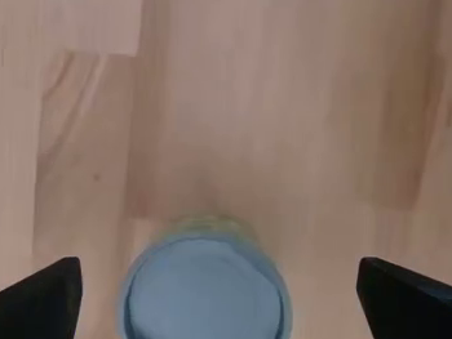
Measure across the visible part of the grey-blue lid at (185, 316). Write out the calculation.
True span ≈ 6.2 cm
Opposite edges: (119, 316), (289, 316)
Span in pixels = 289 − 119 = 170 px
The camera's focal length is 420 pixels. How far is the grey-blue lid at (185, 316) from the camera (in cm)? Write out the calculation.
Depth = focal length × true span ÷ span in pixels = 420 × 6.2 ÷ 170 = 15.3 cm
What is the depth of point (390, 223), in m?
0.198
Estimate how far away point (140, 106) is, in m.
0.203
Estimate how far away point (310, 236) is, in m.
0.201
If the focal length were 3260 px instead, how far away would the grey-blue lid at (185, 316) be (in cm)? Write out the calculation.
Depth = focal length × true span ÷ span in pixels = 3260 × 6.2 ÷ 170 = 118.9 cm
